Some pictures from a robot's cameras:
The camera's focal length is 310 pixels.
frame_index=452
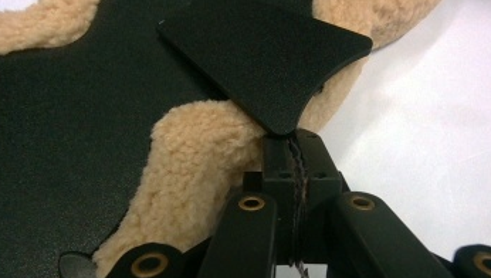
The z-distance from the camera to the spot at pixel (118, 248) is 8.4 cm.
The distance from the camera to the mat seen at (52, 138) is 10.3 cm.
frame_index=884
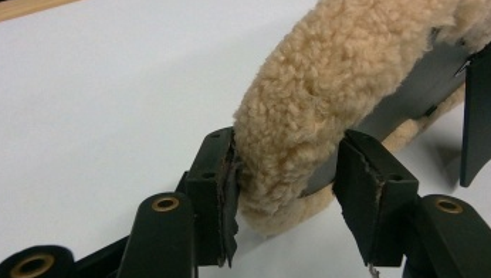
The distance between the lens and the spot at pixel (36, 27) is 29.0 cm.
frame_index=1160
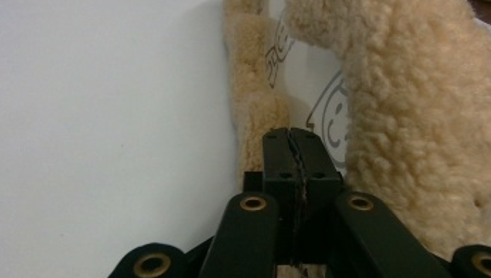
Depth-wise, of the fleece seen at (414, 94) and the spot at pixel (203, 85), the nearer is the fleece seen at (414, 94).
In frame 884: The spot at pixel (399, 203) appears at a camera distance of 7.2 cm.
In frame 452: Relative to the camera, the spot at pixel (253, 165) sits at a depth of 9.0 cm.
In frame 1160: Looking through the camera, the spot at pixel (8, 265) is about 15.7 cm away.
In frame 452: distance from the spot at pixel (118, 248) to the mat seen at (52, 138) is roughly 4.6 cm
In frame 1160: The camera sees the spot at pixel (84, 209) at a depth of 17.5 cm.
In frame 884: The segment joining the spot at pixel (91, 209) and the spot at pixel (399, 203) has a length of 16.0 cm.
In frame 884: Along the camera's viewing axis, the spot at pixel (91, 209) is 17.3 cm out.
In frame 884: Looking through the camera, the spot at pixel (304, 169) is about 9.1 cm away.
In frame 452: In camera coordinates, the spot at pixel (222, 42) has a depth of 11.4 cm.
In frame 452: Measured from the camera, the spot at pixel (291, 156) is 8.1 cm away.
